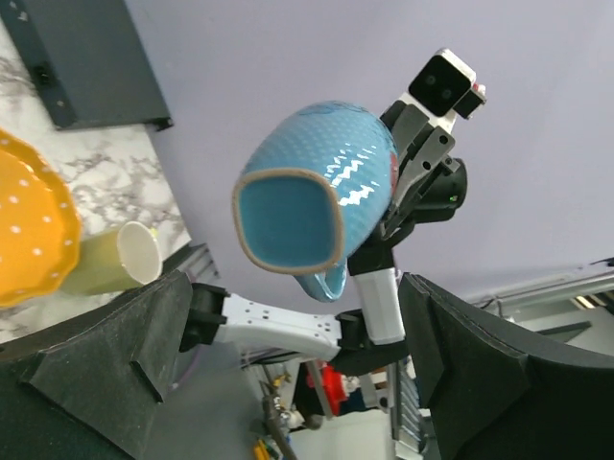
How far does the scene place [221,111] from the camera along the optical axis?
0.80m

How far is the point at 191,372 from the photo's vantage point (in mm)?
705

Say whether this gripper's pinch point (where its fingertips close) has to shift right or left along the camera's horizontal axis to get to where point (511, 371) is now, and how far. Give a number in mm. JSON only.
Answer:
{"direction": "right", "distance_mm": 42}

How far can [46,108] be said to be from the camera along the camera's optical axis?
53.1 cm

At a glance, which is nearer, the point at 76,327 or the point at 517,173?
the point at 76,327

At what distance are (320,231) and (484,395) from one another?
3.79 inches

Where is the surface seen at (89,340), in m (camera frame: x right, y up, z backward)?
(-0.048, -0.023, -0.081)

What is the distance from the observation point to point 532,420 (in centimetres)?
6.0

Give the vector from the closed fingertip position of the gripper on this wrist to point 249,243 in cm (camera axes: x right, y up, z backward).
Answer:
(-2.0, 1.5, -2.0)

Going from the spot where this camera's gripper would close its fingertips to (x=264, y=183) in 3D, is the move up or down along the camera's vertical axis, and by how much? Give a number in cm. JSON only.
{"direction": "up", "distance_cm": 4.0}

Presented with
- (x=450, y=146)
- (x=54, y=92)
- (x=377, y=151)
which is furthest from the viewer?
(x=54, y=92)

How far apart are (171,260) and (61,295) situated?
27.8 centimetres

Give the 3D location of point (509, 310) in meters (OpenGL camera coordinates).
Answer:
(0.427, -0.163, -0.798)

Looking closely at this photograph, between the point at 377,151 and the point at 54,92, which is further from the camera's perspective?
the point at 54,92

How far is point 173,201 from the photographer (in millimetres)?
808

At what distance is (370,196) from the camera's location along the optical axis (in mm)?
173

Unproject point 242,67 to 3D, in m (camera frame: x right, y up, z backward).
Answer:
(-0.139, 0.342, -0.764)

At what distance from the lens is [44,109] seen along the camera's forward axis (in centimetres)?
52.9

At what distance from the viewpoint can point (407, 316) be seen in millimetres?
137

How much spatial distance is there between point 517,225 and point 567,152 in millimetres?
165

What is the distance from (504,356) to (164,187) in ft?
2.65

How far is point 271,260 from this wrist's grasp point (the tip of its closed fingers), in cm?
2.5

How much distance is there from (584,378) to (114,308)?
104mm

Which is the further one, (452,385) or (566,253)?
(566,253)

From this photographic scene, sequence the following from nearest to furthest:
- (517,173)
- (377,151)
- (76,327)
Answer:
(76,327), (377,151), (517,173)

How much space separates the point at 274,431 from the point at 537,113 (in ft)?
2.91

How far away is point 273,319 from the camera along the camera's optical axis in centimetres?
57.4
